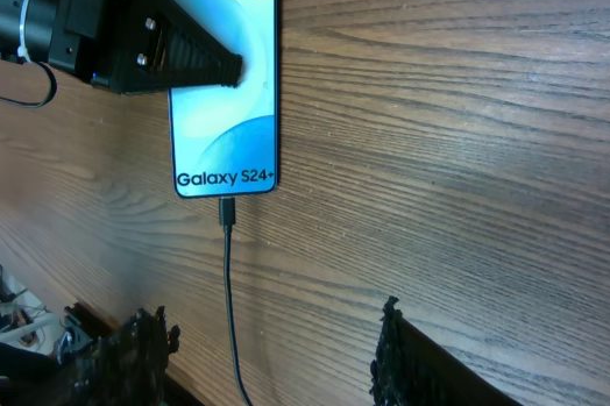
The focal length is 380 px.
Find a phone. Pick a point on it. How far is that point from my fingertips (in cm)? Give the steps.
Where the fingertips would meet: pixel (275, 333), depth ≈ 9.5 cm
Phone: pixel (224, 116), depth ≈ 28.5 cm
Ahead = object depth − fingertip depth = 28.5 − 9.5 = 19.0 cm
Right of the fingertips ≈ -3.9 cm
Down from the fingertips ≈ -9.4 cm
Total distance = √(ahead² + right² + down²) = √(19.0² + (-3.9)² + (-9.4)²) = 21.6 cm
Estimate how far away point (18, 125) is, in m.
0.574
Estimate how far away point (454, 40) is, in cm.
20.6
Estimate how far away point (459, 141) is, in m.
0.212
